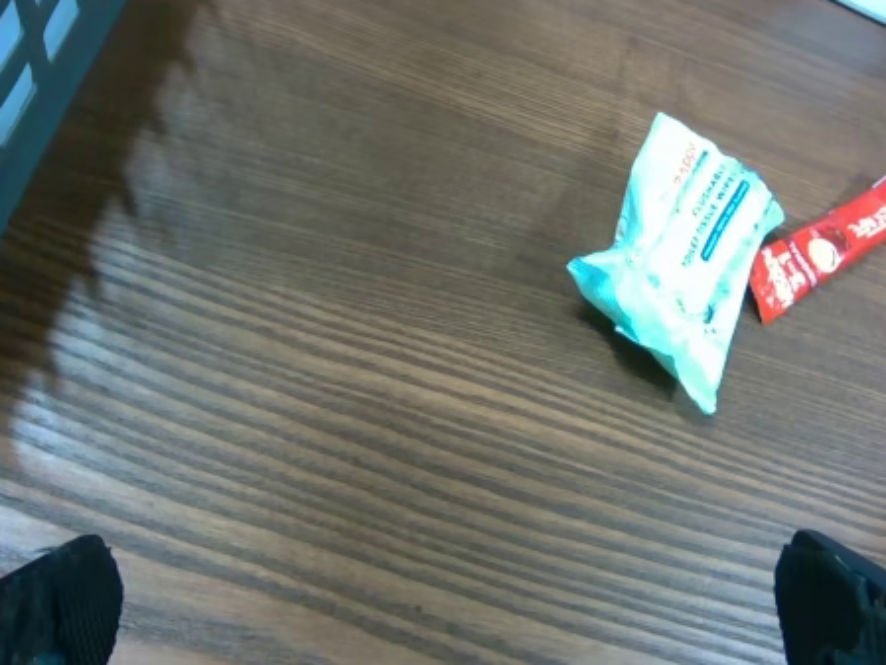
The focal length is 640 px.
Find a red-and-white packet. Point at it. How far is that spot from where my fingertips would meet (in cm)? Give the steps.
Where the fingertips would meet: pixel (445, 568), depth ≈ 9.5 cm
Red-and-white packet: pixel (802, 259), depth ≈ 31.0 cm
Forward = object depth − fingertip depth = 31.0 − 9.5 = 21.5 cm
Right of the fingertips ≈ 17.1 cm
Down from the fingertips ≈ -7.4 cm
Straight-line distance = √(forward² + right² + down²) = √(21.5² + 17.1² + (-7.4)²) = 28.5 cm
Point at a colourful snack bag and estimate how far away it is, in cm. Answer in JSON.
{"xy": [667, 281], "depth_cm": 25.8}
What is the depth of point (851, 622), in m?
0.076
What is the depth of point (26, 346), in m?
0.217
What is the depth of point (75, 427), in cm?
21.1
